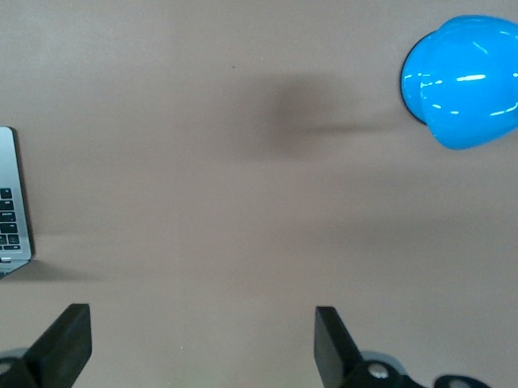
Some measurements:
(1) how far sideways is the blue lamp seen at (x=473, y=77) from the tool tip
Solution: Right: 21.4 cm
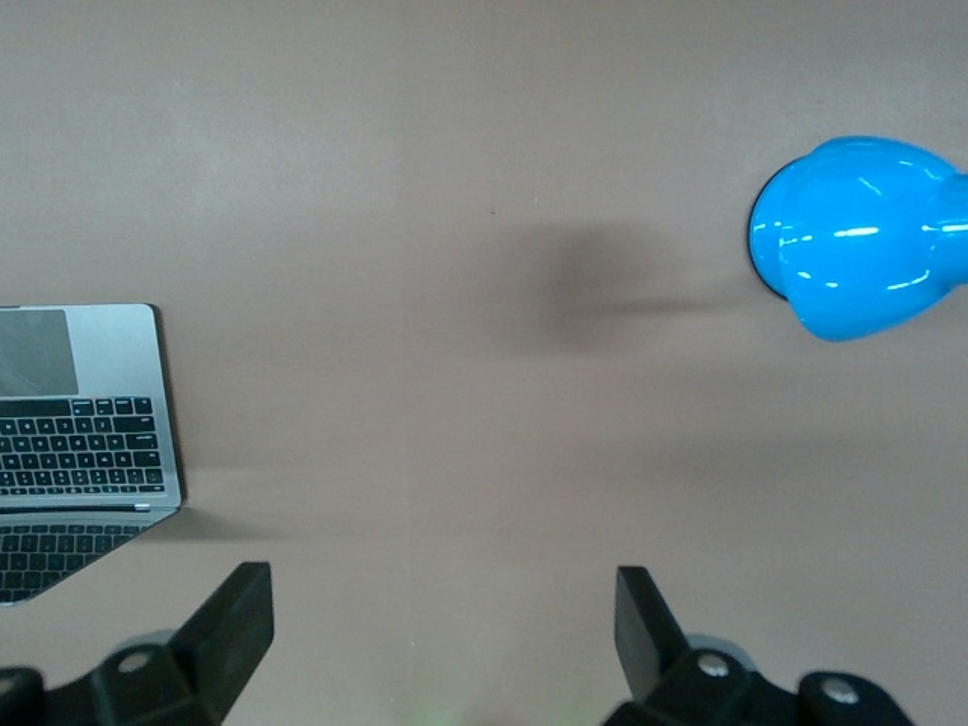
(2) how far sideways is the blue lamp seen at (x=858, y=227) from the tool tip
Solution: Right: 21.4 cm
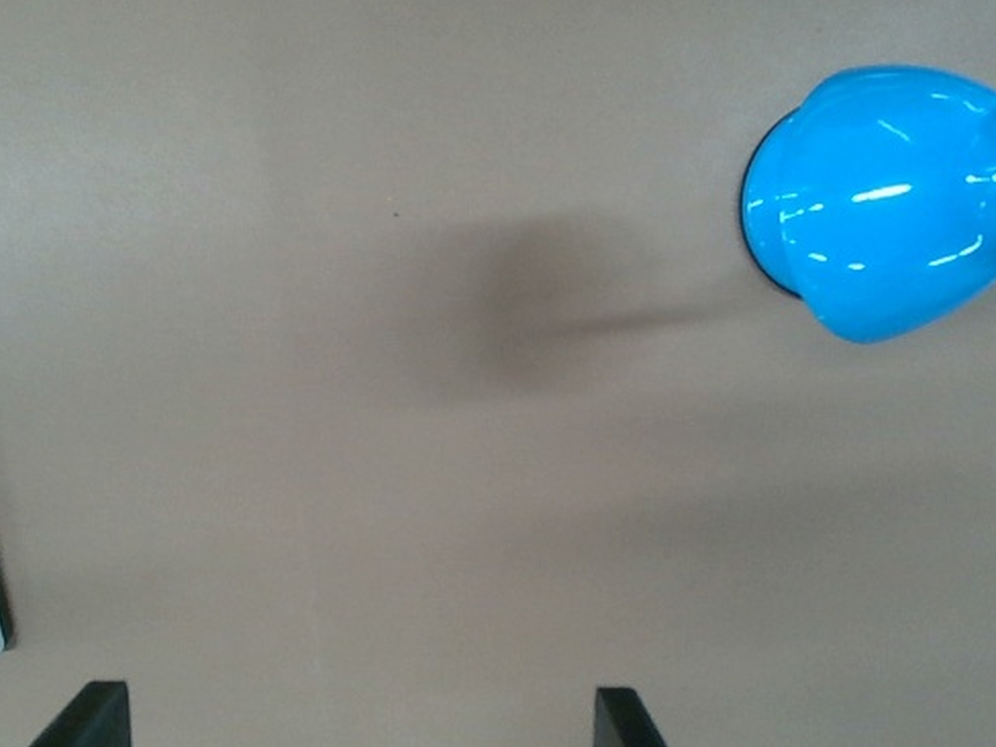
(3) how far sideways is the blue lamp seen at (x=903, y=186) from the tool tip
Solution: Right: 20.4 cm
